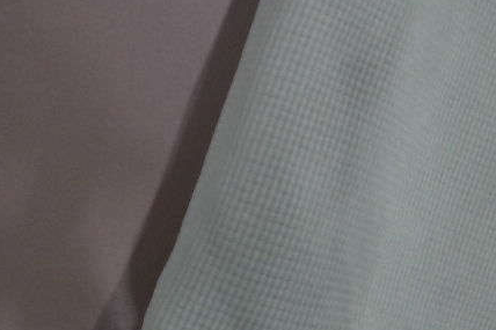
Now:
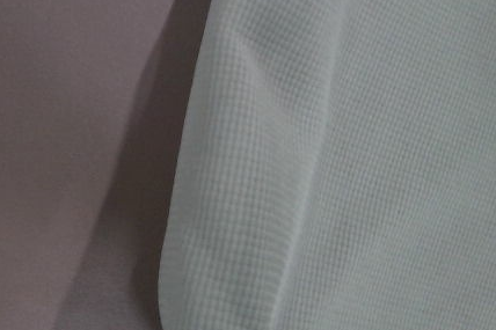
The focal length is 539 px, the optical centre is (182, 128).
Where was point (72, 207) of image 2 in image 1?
[108, 214]
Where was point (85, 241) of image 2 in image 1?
[122, 253]
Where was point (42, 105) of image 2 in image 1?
[76, 95]
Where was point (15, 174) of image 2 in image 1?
[44, 174]
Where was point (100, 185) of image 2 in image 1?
[140, 189]
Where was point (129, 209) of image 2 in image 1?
[173, 217]
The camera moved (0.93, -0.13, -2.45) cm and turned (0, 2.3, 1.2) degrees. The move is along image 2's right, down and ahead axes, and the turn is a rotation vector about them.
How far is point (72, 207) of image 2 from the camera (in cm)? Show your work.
Match in image 1: (108, 214)
Lens distortion: small
With the camera's turn undone = (108, 214) rotated by (0, -2.3, -1.2) degrees = (88, 216)
Shift in x = 88 - 72 = 16 px
Pixels from centre = 88 - 182 = -94 px
Depth = (focal length * move right - pixels from centre * move ahead) / shift = (539 * 0.93 - (-94) * (-2.45)) / 16 = (501.27 - 230.3) / 16 = 270.97 / 16 = 16.9 cm
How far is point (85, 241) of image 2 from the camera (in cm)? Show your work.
Match in image 1: (122, 253)
Lens distortion: small
With the camera's turn undone = (122, 253) rotated by (0, -2.3, -1.2) degrees = (103, 255)
Shift in x = 103 - 85 = 18 px
Pixels from centre = 103 - 182 = -79 px
Depth = (focal length * move right - pixels from centre * move ahead) / shift = (539 * 0.93 - (-79) * (-2.45)) / 18 = (501.27 - 193.55) / 18 = 307.72 / 18 = 17.1 cm
